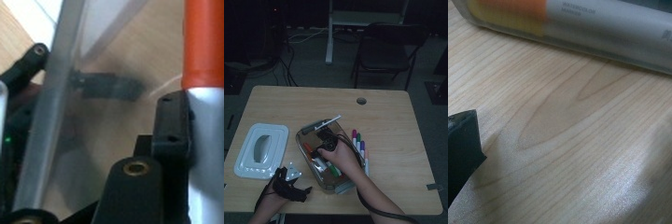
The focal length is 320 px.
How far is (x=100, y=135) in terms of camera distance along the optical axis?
0.246 metres

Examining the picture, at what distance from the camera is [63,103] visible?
97 millimetres

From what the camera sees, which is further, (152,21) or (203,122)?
(152,21)

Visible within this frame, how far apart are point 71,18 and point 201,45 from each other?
4.3 centimetres

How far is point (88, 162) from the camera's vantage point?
249mm

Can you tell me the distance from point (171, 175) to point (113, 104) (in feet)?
0.541

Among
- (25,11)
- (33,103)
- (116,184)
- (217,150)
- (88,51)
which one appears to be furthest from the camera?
(25,11)

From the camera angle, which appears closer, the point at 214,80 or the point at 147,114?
the point at 214,80

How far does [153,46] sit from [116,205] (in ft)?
0.588

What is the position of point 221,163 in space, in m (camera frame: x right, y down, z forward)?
(0.036, 0.017, 0.102)

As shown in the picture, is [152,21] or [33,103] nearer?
[33,103]

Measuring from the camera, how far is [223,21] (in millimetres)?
107

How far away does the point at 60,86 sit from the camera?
0.096 metres

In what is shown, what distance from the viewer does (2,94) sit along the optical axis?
14.0cm

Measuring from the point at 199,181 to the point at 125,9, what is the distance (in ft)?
0.570

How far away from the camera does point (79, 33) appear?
0.312 ft

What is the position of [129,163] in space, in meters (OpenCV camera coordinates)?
(0.004, 0.012, 0.076)

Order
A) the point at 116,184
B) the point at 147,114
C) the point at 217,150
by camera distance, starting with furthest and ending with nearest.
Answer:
the point at 147,114
the point at 217,150
the point at 116,184

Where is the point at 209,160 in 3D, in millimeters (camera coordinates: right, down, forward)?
(32, 16, 102)

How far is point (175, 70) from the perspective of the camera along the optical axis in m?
0.216

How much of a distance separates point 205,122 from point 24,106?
12.4cm

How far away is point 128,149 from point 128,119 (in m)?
0.021

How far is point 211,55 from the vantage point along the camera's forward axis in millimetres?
104
